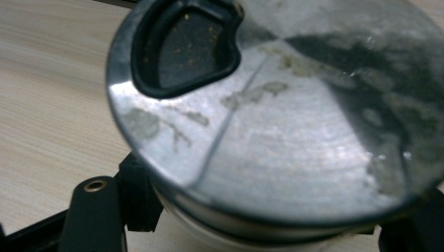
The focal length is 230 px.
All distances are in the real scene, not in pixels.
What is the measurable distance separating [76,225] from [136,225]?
0.084 feet

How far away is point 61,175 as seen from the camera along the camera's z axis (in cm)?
17.1

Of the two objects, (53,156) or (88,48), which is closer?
(53,156)

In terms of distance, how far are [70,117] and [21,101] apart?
0.174 ft

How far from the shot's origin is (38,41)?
248mm

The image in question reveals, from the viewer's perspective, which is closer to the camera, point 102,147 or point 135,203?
point 135,203

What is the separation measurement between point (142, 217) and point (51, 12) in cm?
31.3

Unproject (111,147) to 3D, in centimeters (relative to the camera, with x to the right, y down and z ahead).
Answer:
(-8.9, 1.8, 18.4)

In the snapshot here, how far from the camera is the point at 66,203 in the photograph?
0.161m

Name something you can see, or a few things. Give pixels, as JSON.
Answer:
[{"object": "shiny metal shaker lid", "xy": [277, 105]}]

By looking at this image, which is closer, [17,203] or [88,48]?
[17,203]

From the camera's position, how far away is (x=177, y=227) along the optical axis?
0.505 ft

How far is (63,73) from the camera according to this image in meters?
0.224

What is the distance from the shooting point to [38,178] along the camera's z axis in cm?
17.0

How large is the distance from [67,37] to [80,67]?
0.179 ft

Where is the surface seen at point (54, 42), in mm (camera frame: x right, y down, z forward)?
(-183, -91, 248)

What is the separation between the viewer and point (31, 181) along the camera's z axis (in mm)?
169

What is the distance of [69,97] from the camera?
20.9cm
